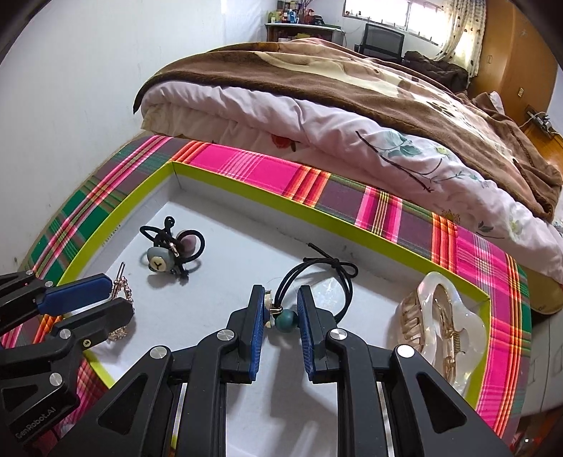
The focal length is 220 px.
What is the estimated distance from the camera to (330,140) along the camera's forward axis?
0.411 metres

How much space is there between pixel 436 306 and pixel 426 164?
360 millimetres

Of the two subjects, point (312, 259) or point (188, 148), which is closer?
point (312, 259)

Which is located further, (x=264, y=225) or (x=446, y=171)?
(x=446, y=171)

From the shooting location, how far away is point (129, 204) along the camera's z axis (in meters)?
0.143

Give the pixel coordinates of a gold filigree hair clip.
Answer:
(125, 285)

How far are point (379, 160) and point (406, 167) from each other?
5.7 cm

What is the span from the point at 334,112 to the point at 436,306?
42.8 cm

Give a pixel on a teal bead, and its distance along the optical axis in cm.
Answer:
(284, 318), 11.1 cm

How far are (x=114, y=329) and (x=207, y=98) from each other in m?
0.540

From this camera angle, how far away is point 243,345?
7.3 cm

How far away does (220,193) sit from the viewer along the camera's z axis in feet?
0.535

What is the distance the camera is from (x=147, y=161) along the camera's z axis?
0.726 ft

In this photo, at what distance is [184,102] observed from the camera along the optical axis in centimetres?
47.5

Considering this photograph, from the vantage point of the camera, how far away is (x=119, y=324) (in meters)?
0.092

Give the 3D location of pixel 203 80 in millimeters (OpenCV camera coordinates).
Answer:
(-207, -399, 466)

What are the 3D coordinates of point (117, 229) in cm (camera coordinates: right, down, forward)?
(-12.9, -0.1, 13.8)

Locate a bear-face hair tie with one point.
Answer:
(161,260)

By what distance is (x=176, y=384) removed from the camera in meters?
0.058

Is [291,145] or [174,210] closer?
[174,210]
